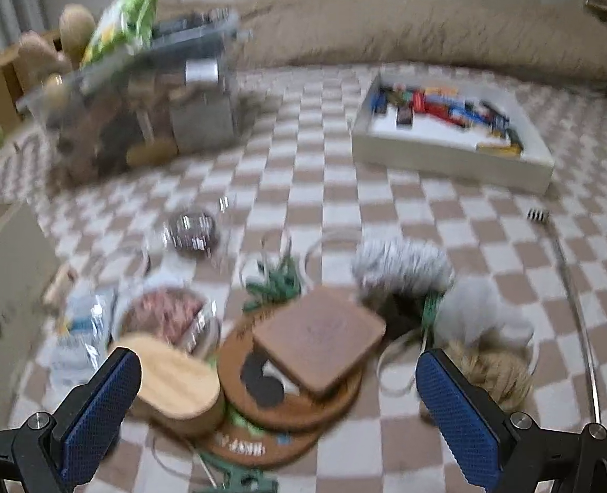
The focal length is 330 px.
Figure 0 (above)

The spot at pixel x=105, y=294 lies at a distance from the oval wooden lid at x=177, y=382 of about 5.8 in.
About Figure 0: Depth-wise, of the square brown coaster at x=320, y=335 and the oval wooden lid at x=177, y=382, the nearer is the oval wooden lid.
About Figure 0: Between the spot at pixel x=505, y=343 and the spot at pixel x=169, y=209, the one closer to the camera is the spot at pixel x=505, y=343.
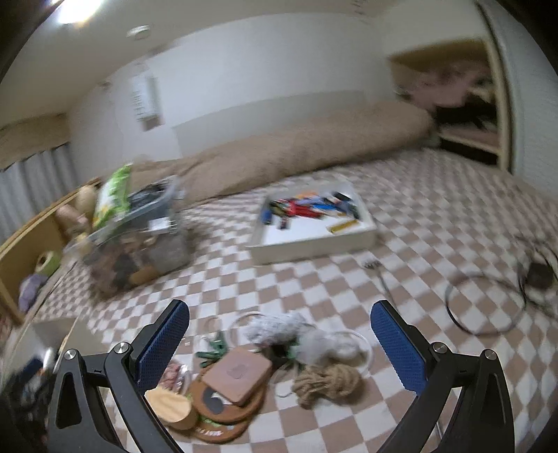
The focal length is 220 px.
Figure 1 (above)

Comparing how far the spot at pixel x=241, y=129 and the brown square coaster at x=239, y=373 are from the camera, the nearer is the brown square coaster at x=239, y=373.
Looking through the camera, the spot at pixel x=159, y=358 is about 2.8 in away.
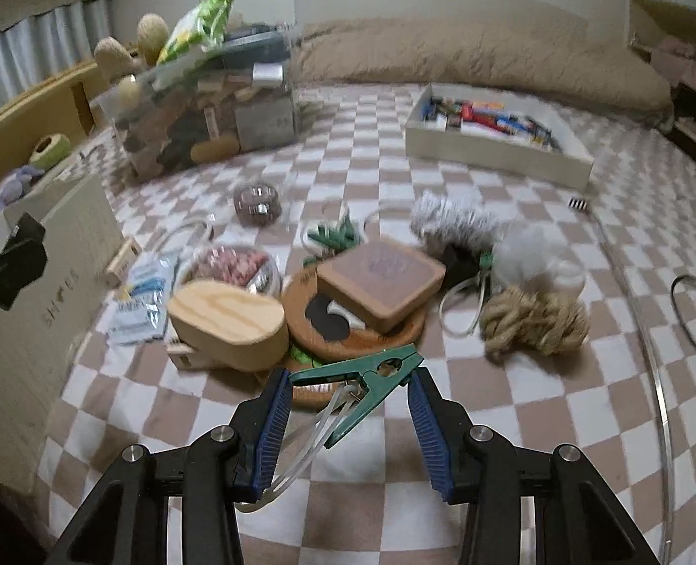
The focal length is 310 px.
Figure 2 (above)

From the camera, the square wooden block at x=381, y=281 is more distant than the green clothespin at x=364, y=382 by 3.4 in.
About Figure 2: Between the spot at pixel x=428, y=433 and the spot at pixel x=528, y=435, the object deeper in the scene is the spot at pixel x=528, y=435.
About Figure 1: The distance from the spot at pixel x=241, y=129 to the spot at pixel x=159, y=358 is 48.0 in.
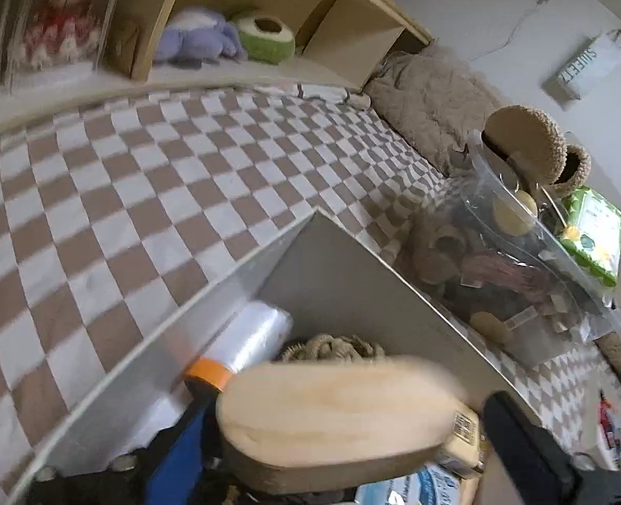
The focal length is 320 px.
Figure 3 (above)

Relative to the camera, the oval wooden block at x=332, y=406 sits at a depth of 3.6 in.
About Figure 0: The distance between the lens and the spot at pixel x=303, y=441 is 6.8 in.
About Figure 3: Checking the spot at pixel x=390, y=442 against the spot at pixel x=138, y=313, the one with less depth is the spot at pixel x=390, y=442.
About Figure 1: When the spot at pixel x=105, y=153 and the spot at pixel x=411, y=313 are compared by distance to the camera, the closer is the spot at pixel x=411, y=313.
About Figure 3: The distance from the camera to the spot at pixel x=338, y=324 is 9.4 in.
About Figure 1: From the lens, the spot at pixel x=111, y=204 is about 14.7 in away.
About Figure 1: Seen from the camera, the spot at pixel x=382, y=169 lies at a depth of 31.0 in.
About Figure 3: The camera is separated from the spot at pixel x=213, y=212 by 12.5 in.
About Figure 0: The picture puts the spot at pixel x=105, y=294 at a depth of 10.4 in.
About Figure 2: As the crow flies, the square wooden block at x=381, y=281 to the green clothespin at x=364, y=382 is 3.7 in.
